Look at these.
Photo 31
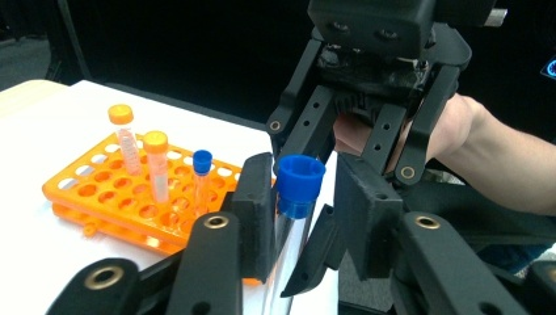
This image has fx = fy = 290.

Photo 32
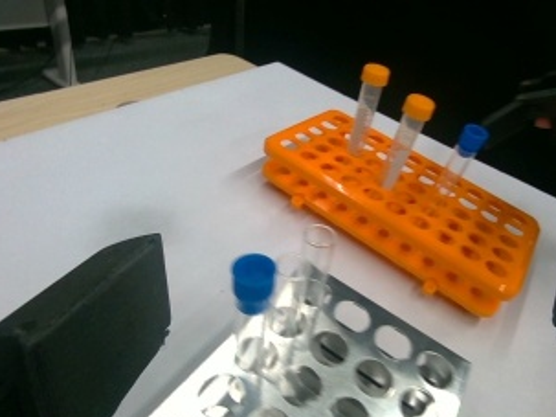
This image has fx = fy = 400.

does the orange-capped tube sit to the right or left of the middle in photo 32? right
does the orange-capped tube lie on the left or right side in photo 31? left
